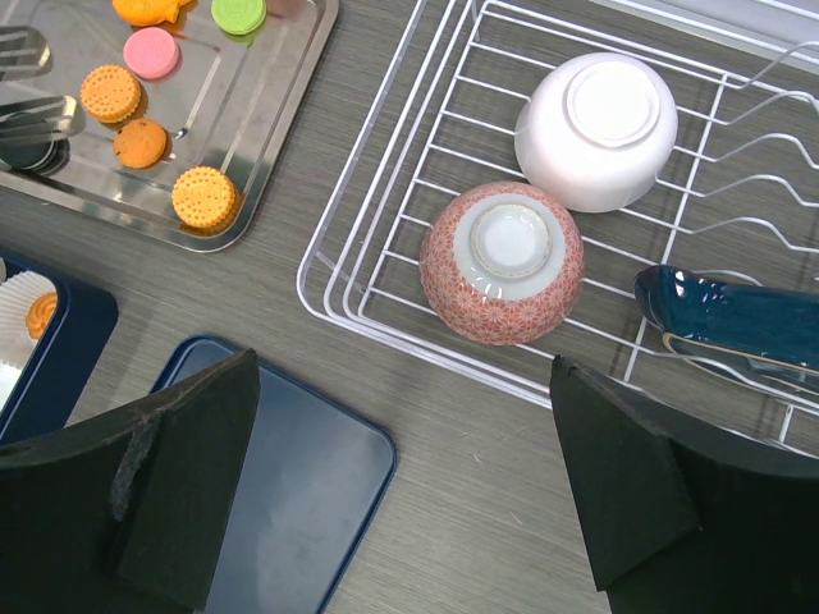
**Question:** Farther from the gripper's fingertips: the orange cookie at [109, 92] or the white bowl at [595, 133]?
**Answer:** the orange cookie

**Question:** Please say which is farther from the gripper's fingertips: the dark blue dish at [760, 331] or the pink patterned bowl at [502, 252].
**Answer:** the dark blue dish

